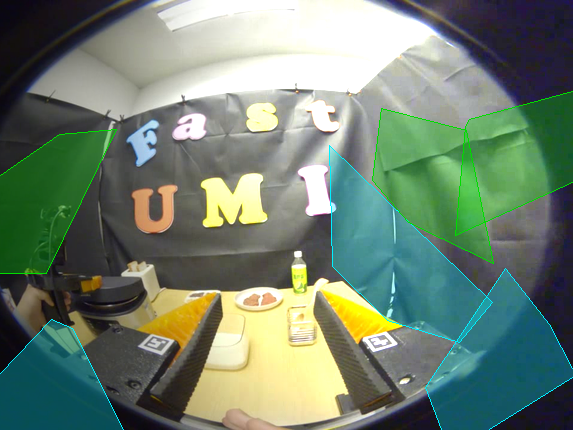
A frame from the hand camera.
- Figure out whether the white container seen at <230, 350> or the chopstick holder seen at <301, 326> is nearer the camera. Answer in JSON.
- {"value": "white container"}
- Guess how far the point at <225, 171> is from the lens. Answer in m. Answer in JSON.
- {"value_m": 1.026}
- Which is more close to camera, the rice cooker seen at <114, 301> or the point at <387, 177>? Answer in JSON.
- {"value": "rice cooker seen at <114, 301>"}
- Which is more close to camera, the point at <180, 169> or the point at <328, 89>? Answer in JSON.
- {"value": "point at <180, 169>"}
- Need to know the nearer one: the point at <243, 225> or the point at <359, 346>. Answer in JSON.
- {"value": "point at <359, 346>"}
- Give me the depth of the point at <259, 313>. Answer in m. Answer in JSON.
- {"value_m": 0.609}
